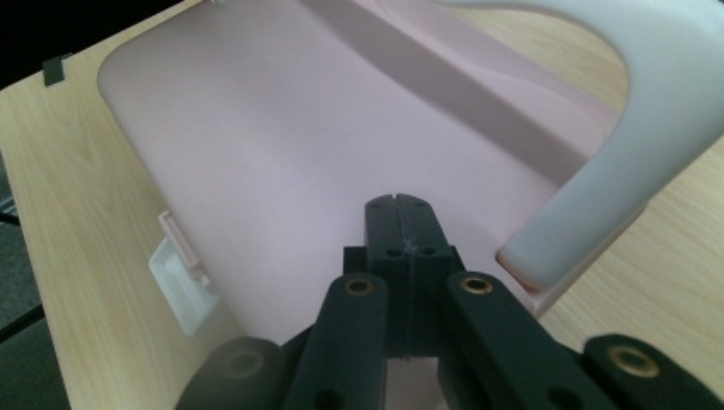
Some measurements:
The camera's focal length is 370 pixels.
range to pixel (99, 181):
333 millimetres
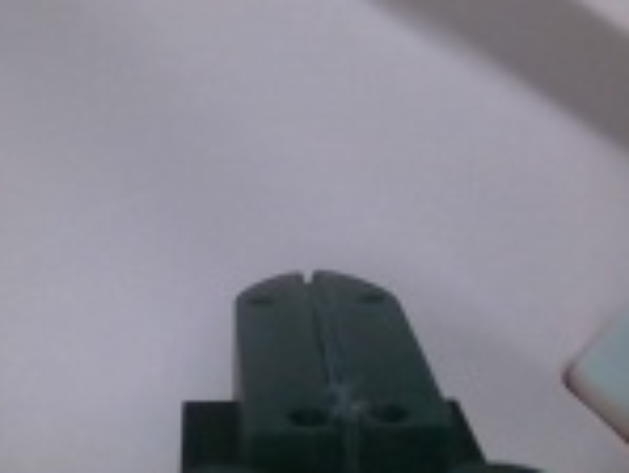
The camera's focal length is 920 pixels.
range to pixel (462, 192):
125 millimetres
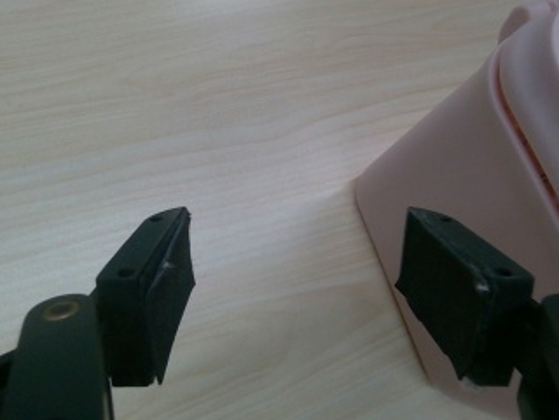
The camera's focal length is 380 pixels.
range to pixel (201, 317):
209 millimetres
